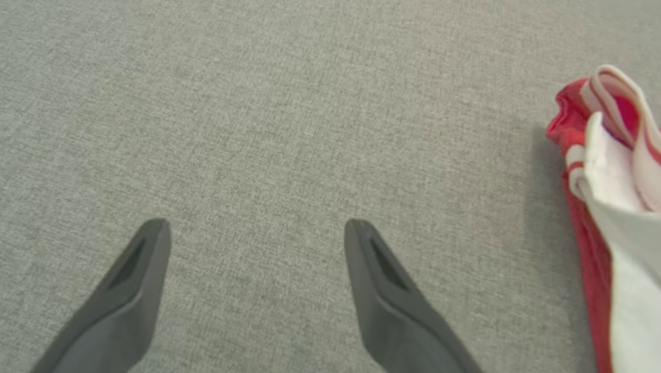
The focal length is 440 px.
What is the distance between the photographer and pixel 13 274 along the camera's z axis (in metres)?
0.126

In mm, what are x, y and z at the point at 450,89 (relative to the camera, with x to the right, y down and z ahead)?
(57, -47, 226)

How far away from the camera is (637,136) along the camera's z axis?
17.0 centimetres

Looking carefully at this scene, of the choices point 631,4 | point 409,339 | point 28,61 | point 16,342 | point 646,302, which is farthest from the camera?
point 631,4

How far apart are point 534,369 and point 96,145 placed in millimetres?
177

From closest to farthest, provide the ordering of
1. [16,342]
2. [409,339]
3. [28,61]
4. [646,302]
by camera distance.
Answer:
[409,339]
[16,342]
[646,302]
[28,61]

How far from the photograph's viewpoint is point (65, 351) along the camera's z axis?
64 mm

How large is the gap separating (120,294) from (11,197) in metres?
0.103

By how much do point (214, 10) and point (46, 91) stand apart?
10.4cm

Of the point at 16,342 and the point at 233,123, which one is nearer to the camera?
the point at 16,342

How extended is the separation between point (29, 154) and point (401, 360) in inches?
6.16

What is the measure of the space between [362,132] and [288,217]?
5.6 cm

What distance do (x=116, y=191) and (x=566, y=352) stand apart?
16.7 centimetres

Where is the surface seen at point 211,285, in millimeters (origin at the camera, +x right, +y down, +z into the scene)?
(-40, 34, 141)

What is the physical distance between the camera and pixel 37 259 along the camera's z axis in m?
0.131

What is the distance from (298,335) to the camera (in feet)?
0.456

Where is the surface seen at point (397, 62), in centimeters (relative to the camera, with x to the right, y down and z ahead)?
(3.3, -6.3, 23.2)

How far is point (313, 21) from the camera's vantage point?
244 mm

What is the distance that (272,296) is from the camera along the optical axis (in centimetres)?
14.3

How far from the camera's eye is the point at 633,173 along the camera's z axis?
0.558 feet

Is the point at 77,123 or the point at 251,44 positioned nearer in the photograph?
the point at 77,123

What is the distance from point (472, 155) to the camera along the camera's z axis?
0.655ft

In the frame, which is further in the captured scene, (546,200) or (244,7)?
(244,7)
